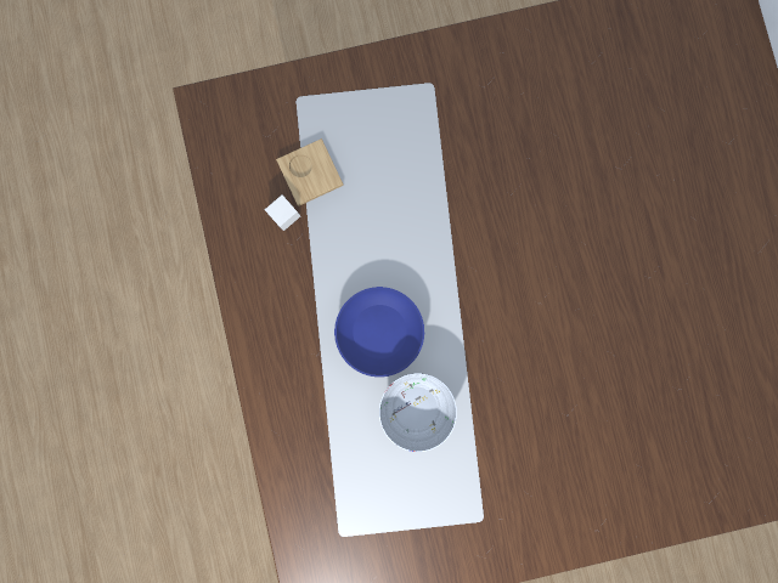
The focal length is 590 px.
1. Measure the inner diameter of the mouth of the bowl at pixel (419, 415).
0.105 m
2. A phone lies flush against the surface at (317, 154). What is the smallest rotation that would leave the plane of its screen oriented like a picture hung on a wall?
89°
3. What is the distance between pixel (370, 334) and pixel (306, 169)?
0.269 m
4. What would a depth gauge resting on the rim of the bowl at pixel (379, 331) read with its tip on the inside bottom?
0.028 m
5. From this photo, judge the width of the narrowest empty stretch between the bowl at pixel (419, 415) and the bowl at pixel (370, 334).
0.009 m
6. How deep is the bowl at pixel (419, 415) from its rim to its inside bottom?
0.051 m
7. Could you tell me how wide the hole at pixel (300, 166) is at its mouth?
0.035 m
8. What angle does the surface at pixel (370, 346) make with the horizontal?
0°
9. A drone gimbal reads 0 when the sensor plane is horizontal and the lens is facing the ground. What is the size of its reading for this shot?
4°
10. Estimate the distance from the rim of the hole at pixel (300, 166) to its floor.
0.006 m
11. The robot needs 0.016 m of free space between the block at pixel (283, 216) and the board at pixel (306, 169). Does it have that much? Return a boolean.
false
